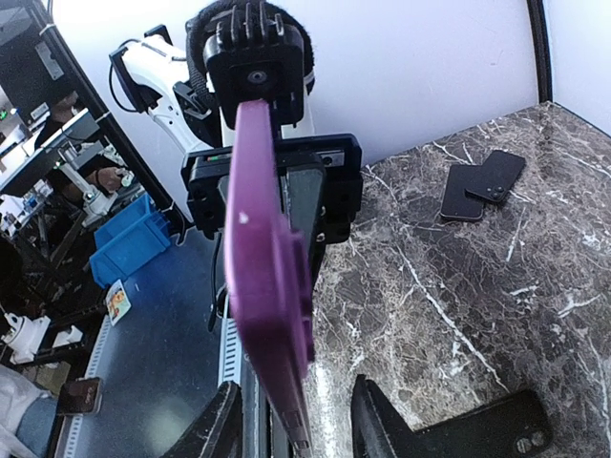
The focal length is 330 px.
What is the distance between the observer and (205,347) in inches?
19.77

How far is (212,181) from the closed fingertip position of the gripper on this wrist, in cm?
11.3

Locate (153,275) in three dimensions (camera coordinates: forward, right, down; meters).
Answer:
(0.730, -0.344, 0.109)

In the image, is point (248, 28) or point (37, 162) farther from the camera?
point (37, 162)

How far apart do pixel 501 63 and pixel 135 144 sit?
88.8 cm

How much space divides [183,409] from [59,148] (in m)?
0.75

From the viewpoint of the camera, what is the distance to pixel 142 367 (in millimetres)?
520

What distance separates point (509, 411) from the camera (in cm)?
25.7

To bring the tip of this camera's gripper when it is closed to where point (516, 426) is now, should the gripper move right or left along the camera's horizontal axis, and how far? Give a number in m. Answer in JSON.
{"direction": "right", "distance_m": 0.226}

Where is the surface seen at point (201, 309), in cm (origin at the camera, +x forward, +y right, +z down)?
(57.3, -17.4, 14.7)

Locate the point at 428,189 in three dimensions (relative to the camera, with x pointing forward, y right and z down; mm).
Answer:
(562, 240, -74)

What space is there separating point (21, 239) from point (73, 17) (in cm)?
301.6

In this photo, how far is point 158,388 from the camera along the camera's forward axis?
47.0cm

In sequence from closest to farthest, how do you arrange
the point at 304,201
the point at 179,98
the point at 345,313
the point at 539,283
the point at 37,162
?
the point at 304,201, the point at 179,98, the point at 539,283, the point at 345,313, the point at 37,162

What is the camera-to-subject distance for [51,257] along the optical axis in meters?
2.87

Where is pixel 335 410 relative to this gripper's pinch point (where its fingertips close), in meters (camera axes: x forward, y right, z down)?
(0.255, 0.046, 0.164)

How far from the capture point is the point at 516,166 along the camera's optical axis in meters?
0.49

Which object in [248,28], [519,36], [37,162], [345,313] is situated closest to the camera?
[248,28]

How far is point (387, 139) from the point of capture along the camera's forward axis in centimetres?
71.4

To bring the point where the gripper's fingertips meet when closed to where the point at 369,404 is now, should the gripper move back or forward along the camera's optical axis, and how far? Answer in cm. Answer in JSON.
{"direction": "back", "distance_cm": 1.7}

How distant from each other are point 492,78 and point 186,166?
0.77 metres

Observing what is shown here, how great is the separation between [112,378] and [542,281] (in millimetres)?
745

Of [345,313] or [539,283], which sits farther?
[345,313]

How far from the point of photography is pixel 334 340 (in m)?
0.42

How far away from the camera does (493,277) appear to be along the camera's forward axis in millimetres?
384

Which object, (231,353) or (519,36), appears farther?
(519,36)

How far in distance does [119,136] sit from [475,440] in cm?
82.4
